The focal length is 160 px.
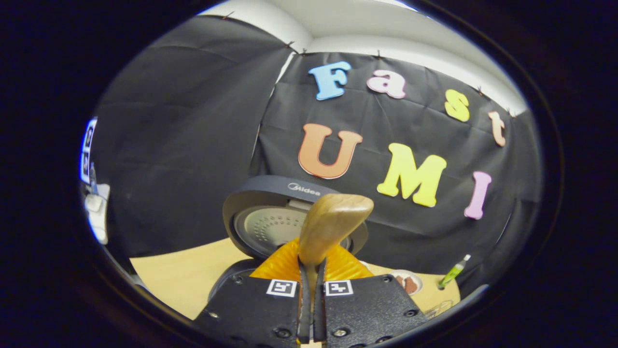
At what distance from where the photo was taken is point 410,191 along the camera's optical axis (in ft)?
2.163

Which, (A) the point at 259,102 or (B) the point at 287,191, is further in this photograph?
(A) the point at 259,102

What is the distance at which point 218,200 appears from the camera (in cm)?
89.3

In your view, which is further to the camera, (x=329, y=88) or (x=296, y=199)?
(x=329, y=88)

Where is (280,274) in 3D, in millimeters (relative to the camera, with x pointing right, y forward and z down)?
(-19, 81, 72)

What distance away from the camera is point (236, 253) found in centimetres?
43.9

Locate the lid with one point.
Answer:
[270,208]

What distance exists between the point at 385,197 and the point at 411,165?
0.773ft

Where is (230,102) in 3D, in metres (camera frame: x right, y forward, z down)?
(-0.508, 0.774, -0.537)

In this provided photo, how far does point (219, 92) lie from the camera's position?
72.3 centimetres

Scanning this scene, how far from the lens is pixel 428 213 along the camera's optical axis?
0.606m

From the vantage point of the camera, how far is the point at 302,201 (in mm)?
153

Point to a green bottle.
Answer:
(453,275)

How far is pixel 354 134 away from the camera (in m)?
0.746

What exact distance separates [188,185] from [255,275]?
1073mm

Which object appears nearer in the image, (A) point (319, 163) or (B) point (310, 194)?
(B) point (310, 194)

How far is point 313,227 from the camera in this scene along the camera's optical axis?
0.084 metres

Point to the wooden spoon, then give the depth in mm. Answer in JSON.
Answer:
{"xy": [333, 222], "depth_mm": 80}

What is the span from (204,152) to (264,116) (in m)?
0.464

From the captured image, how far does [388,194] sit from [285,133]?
0.658 m
